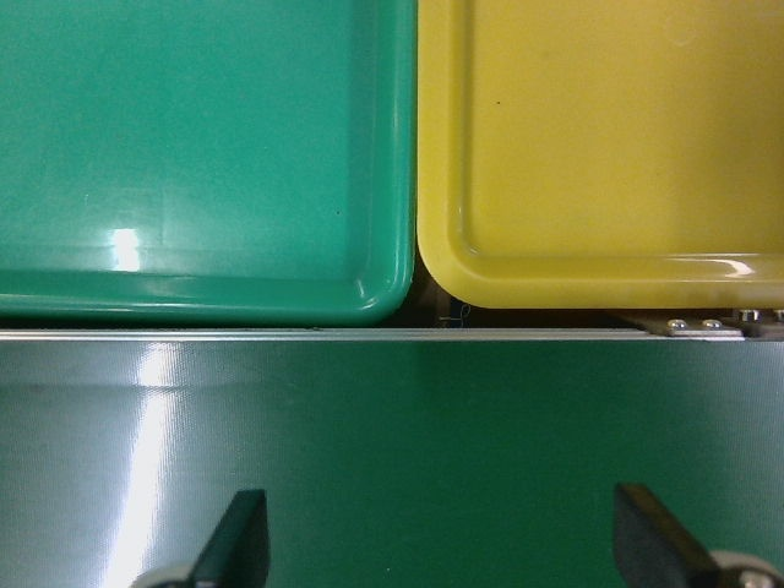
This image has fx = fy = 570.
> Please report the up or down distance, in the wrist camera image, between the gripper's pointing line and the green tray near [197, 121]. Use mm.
Moving 129 mm up aligns it.
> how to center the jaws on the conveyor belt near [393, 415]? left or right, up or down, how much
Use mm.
Needs 12 mm to the left and 1 mm up to point at the conveyor belt near [393, 415].
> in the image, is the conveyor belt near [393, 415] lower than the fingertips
No.
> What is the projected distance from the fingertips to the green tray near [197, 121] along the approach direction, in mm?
Roughly 138 mm.
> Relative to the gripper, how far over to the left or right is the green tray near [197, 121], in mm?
I'd say 110 mm to the left.
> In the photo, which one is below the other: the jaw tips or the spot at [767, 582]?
The spot at [767, 582] appears below the jaw tips in the photo.
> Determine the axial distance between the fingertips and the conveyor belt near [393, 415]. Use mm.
The conveyor belt near [393, 415]: 70 mm.
